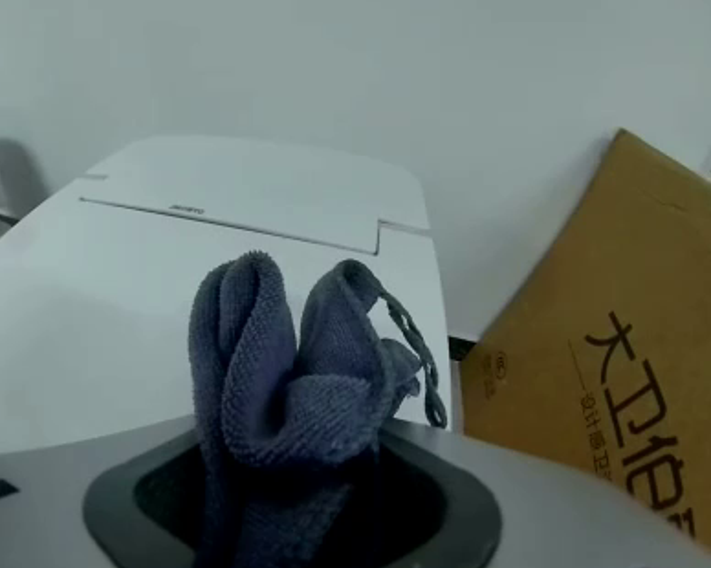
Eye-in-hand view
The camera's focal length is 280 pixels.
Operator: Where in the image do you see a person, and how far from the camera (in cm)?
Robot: I can't tell, because I don't see any person.
Operator: How far does the dark blue cloth at (290,400) lie from the point of view of this shot?
Robot: 7.0 cm.
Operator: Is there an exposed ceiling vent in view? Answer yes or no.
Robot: No.
Operator: does the spot at pixel (446,398) sit further than 32 cm away from the lens
Answer yes or no.
Robot: No.
